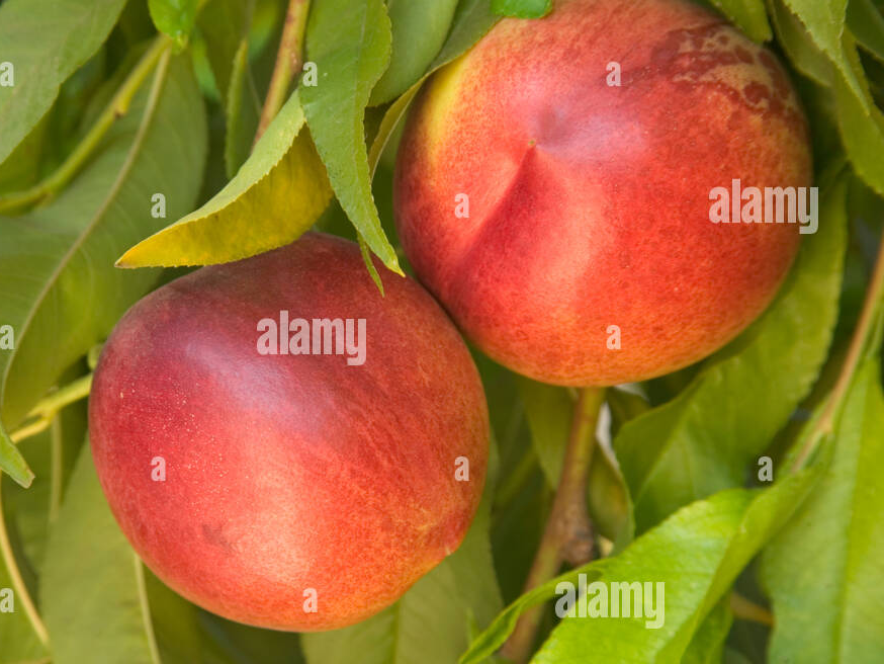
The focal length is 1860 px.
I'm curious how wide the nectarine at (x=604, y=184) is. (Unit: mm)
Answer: 69 millimeters, roughly.
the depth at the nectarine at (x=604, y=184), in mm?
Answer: It's 304 millimeters away.
